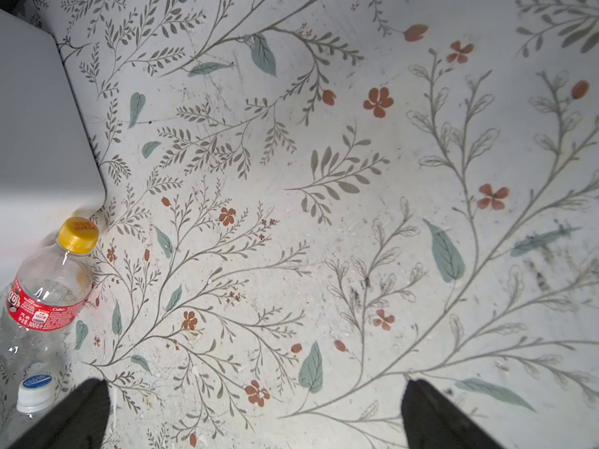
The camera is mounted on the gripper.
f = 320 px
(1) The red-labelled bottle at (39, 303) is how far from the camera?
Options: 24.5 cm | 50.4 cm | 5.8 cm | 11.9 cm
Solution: 24.5 cm
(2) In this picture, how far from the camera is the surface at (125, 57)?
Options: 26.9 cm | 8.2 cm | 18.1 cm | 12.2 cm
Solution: 26.9 cm
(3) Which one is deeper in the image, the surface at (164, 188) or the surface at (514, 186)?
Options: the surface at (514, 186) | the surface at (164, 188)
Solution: the surface at (164, 188)
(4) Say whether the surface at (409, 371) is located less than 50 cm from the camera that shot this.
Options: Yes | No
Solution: Yes
